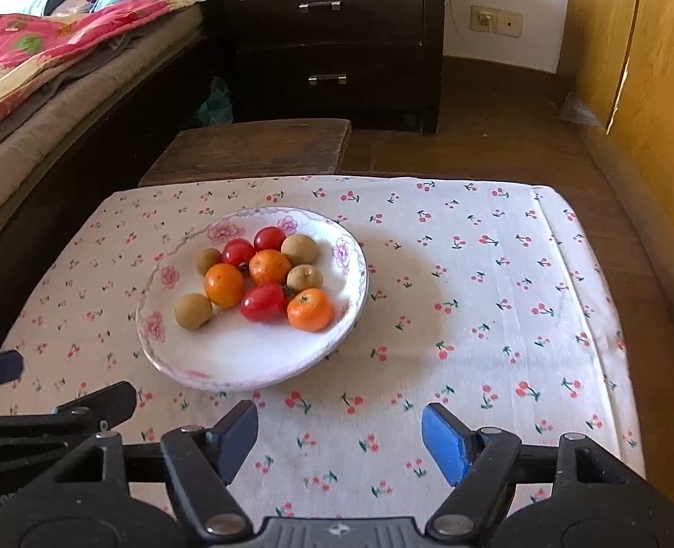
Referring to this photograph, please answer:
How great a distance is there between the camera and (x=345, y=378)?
266mm

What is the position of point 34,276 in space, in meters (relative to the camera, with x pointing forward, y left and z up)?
(0.392, 0.393, 0.010)

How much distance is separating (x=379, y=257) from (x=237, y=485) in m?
0.223

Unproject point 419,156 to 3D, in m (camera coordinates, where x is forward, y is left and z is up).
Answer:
(0.920, -0.203, 0.294)

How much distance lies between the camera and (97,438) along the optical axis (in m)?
0.075

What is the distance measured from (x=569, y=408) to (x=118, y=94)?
0.769 metres

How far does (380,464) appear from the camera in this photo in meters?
0.222

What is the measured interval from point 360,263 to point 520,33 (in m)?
1.243

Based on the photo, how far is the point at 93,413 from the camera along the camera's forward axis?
123 millimetres

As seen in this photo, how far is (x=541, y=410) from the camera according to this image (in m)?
0.231

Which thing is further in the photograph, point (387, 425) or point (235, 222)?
point (235, 222)

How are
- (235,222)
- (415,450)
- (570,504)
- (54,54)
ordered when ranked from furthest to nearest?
(54,54) → (235,222) → (415,450) → (570,504)

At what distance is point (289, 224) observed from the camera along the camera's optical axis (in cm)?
35.3

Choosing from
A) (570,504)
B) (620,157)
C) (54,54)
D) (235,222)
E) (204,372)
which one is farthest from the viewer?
(620,157)

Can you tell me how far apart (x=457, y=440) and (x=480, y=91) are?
1.370m

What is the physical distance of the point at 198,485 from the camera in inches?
2.50

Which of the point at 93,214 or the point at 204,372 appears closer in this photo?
the point at 204,372

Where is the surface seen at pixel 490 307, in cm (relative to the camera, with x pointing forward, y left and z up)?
(29.5, -12.4, -2.5)

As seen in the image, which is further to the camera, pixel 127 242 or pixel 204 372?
pixel 127 242

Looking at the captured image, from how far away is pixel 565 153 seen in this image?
94.0 cm

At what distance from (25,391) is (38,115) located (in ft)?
1.221

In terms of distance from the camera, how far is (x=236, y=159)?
19.35 inches

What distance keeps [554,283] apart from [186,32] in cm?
89.0
